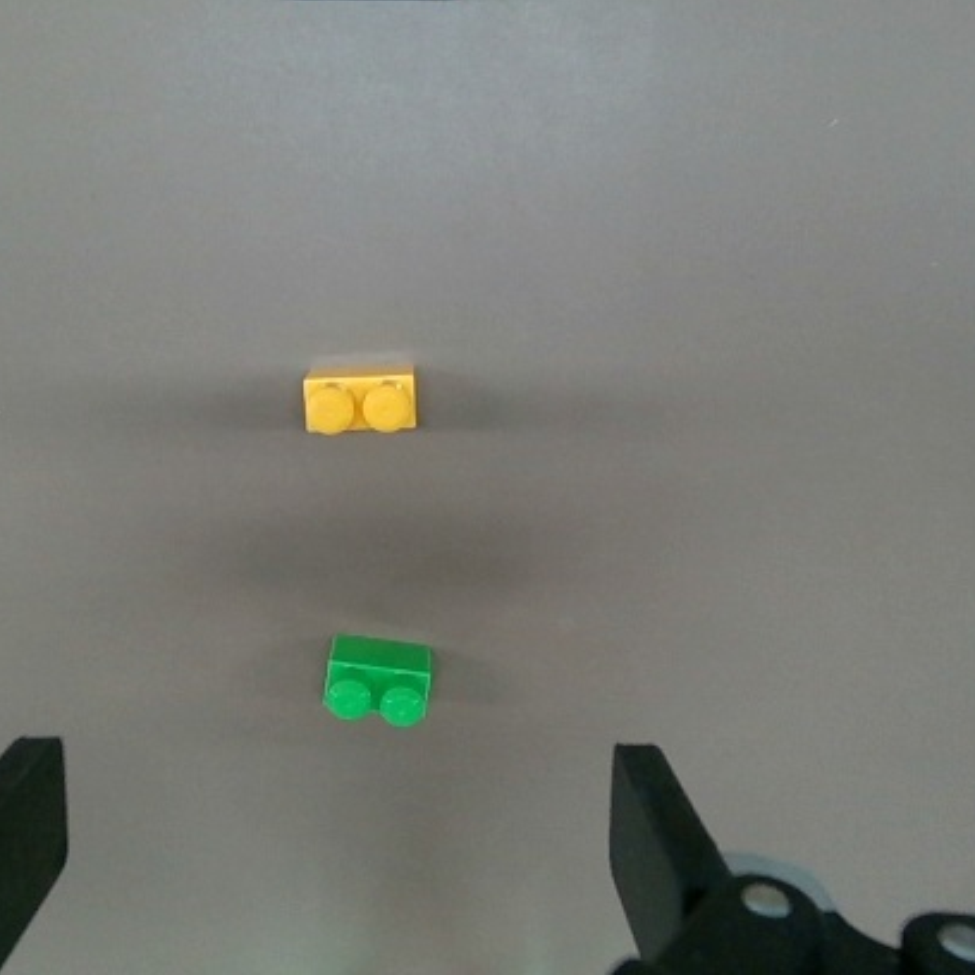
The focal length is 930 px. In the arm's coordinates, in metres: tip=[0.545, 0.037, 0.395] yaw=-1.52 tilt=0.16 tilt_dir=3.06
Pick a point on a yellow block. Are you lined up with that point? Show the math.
Yellow block: at (364, 395)
Where the gripper would land: (397, 352)
Offset right in the picture ≈ -0.018 m
Offset up in the picture ≈ -0.017 m
Picture right, in the arm's axes = (cos(yaw), sin(yaw)) = (cos(-1.52), sin(-1.52)) = (0.051, -0.999)
Picture up, in the arm's axes = (-sin(yaw), cos(yaw)) = (0.999, 0.051)
Move = offset right × picture right + offset up × picture up = -0.018 × (0.051, -0.999) + (-0.017) × (0.999, 0.051) = (-0.018, 0.017) m
Target = tip + move = (0.545, 0.037) + (-0.018, 0.017) = (0.527, 0.054) m
Distance to move = √((-0.018)² + 0.017²) = 0.025 m
Lined up (within 0.02 m)? 0.025 ≥ 0.02, so no
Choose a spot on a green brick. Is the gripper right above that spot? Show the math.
Green brick: at (376, 675)
Where the gripper would land: (397, 352)
Offset right in the picture ≈ -0.017 m
Offset up in the picture ≈ -0.187 m
Picture right, in the arm's axes = (cos(yaw), sin(yaw)) = (cos(-1.52), sin(-1.52)) = (0.051, -0.999)
Picture up, in the arm's axes = (-sin(yaw), cos(yaw)) = (0.999, 0.051)
Move = offset right × picture right + offset up × picture up = -0.017 × (0.051, -0.999) + (-0.187) × (0.999, 0.051) = (-0.188, 0.007) m
Target = tip + move = (0.545, 0.037) + (-0.188, 0.007) = (0.357, 0.044) m
Distance to move = √((-0.188)² + 0.007²) = 0.188 m
Lined up (within 0.02 m)? 0.188 ≥ 0.02, so no
